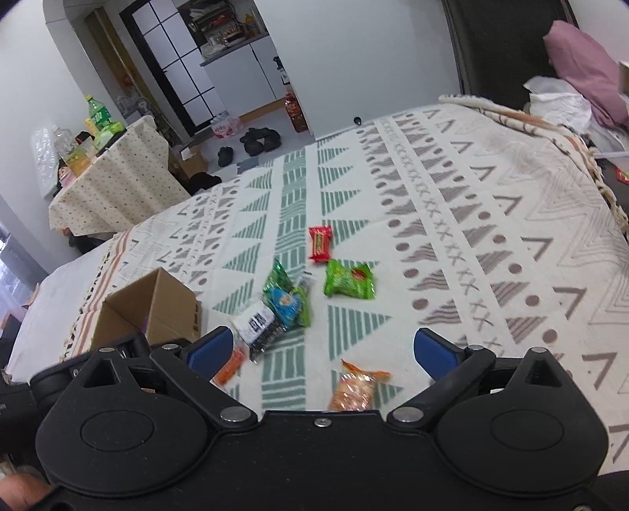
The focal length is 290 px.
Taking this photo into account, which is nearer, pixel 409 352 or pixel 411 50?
pixel 409 352

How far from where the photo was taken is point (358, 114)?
1.50m

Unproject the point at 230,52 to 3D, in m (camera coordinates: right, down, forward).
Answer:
(-0.815, -1.842, 2.055)

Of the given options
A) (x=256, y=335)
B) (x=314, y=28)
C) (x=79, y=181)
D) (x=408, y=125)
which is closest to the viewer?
(x=256, y=335)

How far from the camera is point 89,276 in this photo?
28.32 inches

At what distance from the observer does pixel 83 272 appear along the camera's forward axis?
0.76m

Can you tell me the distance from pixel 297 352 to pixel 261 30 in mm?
3084

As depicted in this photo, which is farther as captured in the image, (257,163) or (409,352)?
(257,163)

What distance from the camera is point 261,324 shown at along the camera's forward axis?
1.091 ft

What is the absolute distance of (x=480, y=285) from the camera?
0.944ft

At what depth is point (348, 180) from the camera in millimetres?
513

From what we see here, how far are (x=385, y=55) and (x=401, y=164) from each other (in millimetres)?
1186

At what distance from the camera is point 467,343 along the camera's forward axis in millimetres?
254

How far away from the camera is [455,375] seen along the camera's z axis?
2.81 inches

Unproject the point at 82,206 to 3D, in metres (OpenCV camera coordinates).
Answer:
(-0.854, -0.186, 0.774)

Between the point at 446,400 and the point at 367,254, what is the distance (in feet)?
1.08

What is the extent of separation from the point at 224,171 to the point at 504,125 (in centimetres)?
182.0

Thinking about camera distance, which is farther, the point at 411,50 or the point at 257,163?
the point at 257,163

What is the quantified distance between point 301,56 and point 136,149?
3.074 feet

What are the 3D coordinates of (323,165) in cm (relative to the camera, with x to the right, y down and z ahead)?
(0.3, -18.9, 57.9)

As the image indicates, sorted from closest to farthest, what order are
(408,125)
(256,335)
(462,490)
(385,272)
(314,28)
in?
(462,490), (256,335), (385,272), (408,125), (314,28)

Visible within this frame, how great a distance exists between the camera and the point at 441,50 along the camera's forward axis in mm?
1198

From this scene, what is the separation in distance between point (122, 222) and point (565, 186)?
119.0cm
